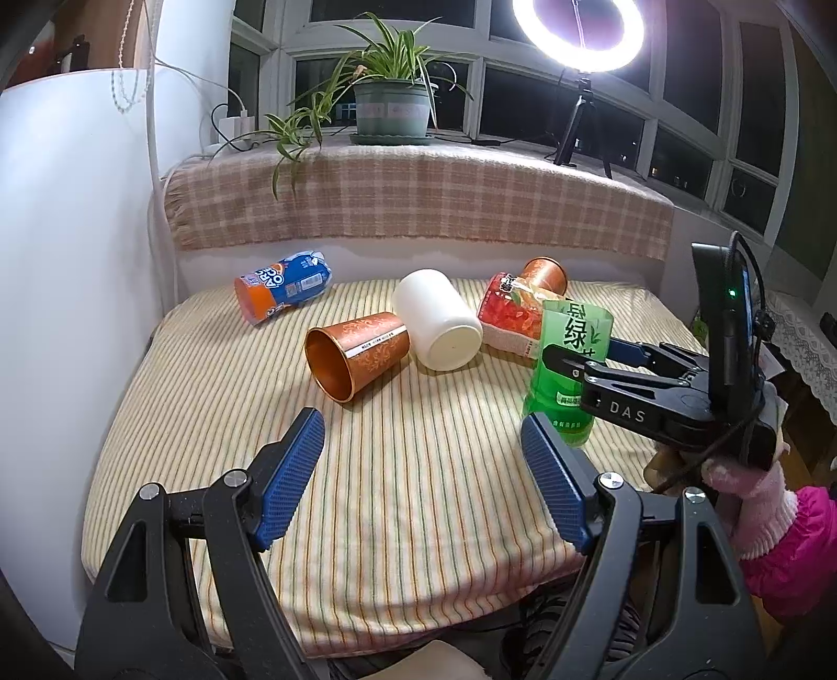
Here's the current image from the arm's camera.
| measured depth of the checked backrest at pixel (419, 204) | 44 centimeters |
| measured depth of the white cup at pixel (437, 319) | 30 centimeters |
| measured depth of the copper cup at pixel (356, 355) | 26 centimeters |
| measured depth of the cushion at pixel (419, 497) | 22 centimeters |
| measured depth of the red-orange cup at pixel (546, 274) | 40 centimeters |
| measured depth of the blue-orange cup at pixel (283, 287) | 37 centimeters |
